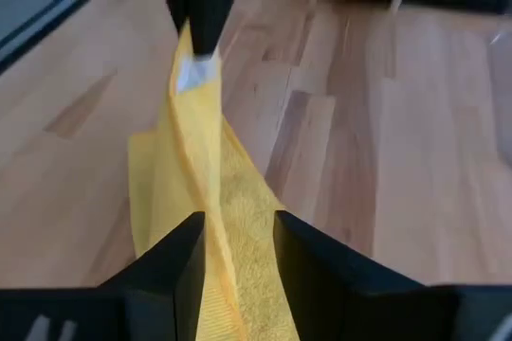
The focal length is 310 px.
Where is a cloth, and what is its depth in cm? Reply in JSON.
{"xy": [243, 299], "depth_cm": 19.6}
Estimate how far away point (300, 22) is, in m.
0.40
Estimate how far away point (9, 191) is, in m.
0.25
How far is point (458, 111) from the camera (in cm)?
29.4
